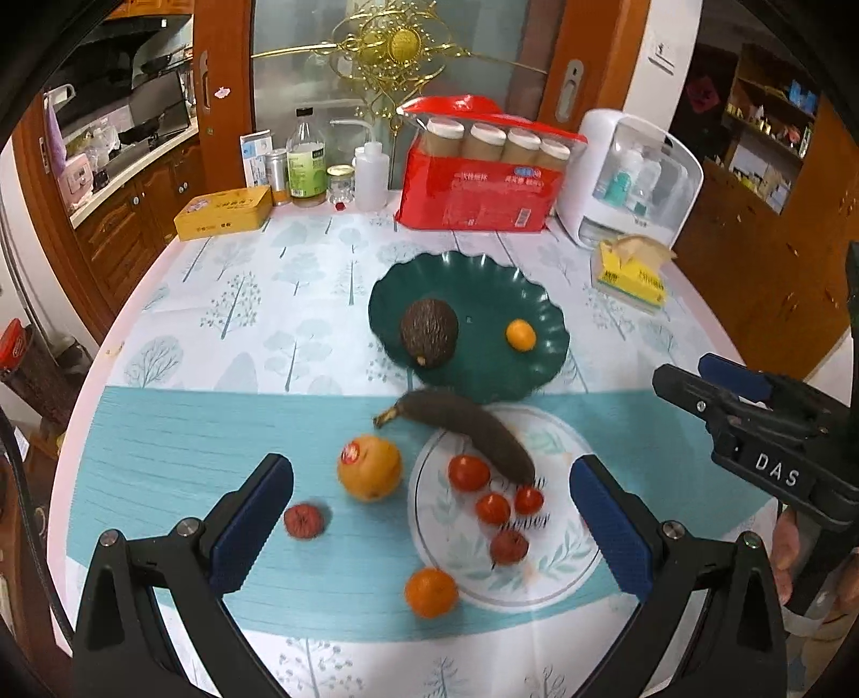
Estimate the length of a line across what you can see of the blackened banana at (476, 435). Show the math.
Actual size ≈ 13.0 cm
Edges: (396, 403), (529, 456)
Size in pixels = √((529 − 396)² + (456 − 403)²) = 143 px
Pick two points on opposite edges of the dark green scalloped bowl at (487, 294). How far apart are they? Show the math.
Actual size ≈ 24.0 cm
Edges: (372, 289), (565, 358)
Size in pixels = √((565 − 372)² + (358 − 289)²) = 205 px
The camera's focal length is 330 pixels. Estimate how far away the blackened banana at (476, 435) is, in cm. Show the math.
Distance from the camera = focal length × actual size / size in pixels = 330 × 13.0 / 143 = 30.0 cm
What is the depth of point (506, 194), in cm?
48.8
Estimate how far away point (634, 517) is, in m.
0.068
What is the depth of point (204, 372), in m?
0.312
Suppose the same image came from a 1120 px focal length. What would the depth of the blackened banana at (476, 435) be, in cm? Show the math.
Distance from the camera = focal length × actual size / size in pixels = 1120 × 13.0 / 143 = 101.8 cm
